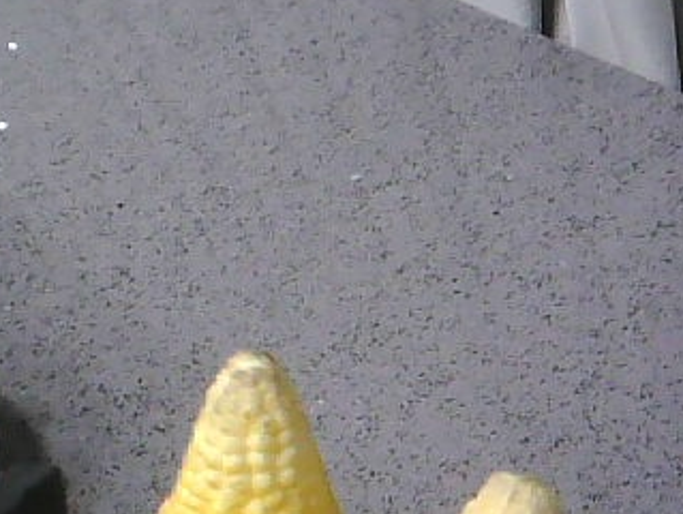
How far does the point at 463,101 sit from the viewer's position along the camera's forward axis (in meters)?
0.56

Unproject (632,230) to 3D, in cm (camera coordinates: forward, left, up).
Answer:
(46.6, -13.0, 1.2)

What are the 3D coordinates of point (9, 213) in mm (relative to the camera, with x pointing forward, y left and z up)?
(594, 176, 23)

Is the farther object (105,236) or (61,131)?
(61,131)

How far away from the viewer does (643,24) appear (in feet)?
1.66

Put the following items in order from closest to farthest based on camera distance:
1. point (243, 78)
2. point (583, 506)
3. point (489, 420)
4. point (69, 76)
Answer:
point (583, 506), point (489, 420), point (243, 78), point (69, 76)

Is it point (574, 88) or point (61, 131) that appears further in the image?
point (61, 131)

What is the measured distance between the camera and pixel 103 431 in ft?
1.54

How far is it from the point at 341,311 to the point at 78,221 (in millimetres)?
170

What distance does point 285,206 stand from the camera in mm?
539

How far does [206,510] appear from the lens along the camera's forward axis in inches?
7.56

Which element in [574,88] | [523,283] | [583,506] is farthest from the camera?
[574,88]

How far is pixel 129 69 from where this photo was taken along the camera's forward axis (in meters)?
0.66

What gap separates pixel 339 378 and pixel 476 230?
98 mm

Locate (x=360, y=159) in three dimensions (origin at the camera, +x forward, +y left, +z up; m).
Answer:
(0.547, -0.010, 0.050)

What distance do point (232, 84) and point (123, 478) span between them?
0.26 metres

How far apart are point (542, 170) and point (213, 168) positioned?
0.18 meters

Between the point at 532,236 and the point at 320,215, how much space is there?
0.11 m

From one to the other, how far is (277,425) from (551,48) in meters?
0.42

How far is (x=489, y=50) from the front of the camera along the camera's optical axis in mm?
580

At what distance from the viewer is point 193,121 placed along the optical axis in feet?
1.99

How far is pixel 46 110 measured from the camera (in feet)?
2.14

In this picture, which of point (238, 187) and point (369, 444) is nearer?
point (369, 444)
